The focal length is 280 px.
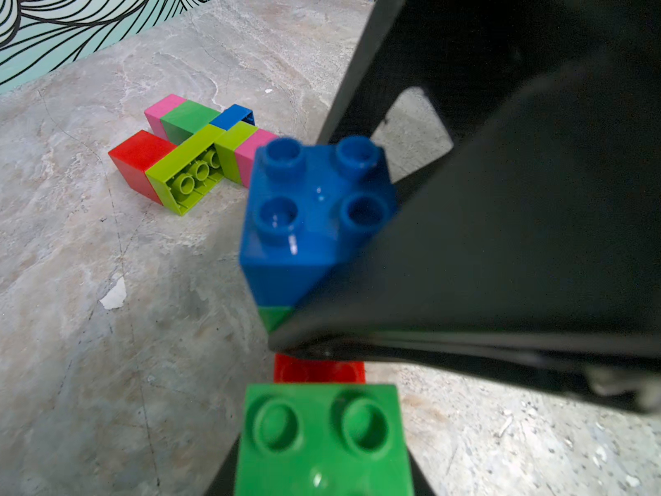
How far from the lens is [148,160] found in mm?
195

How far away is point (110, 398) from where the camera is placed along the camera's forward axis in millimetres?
137

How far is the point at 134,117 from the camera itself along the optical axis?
277mm

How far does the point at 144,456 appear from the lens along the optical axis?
124 millimetres

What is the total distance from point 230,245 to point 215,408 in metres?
0.096

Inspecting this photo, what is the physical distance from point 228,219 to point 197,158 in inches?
1.96

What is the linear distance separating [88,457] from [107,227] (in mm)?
140

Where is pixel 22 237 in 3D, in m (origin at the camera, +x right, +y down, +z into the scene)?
(-0.224, -0.007, 0.190)

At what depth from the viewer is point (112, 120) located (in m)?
0.273

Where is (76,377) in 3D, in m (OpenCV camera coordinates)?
(-0.137, 0.065, 0.141)

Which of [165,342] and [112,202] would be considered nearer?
[165,342]

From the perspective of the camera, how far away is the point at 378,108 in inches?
2.57

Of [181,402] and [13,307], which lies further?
[13,307]

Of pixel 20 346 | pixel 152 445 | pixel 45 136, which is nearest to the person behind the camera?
pixel 152 445

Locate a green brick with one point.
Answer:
(324, 429)

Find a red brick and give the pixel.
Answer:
[317,371]

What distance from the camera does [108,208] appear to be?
20.8 cm

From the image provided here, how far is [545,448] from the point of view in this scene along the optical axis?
133 mm

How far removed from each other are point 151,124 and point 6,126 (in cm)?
17.3
